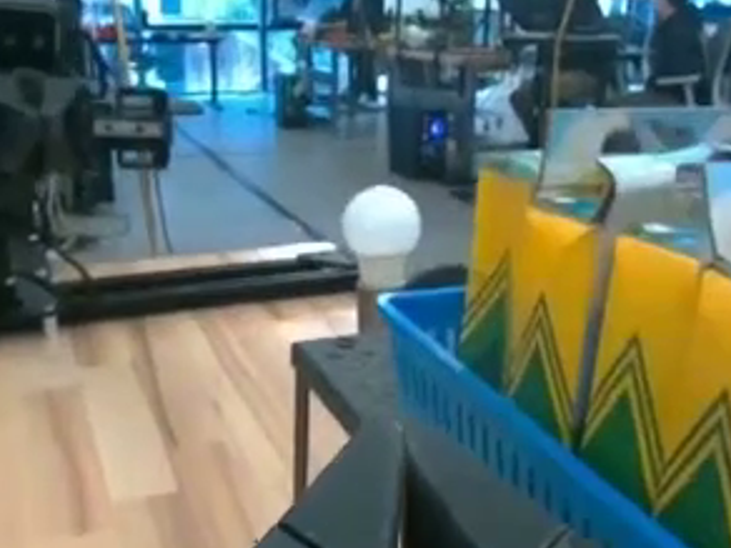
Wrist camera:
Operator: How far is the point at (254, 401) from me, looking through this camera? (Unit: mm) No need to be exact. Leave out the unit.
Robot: 608
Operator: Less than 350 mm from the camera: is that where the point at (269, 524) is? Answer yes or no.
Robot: No
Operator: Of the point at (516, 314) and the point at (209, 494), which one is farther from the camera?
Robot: point at (209, 494)
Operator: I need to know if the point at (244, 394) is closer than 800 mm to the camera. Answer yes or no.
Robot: Yes
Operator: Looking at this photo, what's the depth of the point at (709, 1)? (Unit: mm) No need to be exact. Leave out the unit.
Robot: 4622
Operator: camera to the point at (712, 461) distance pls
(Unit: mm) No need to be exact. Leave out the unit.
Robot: 156
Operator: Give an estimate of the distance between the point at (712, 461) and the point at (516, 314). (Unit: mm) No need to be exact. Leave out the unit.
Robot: 68
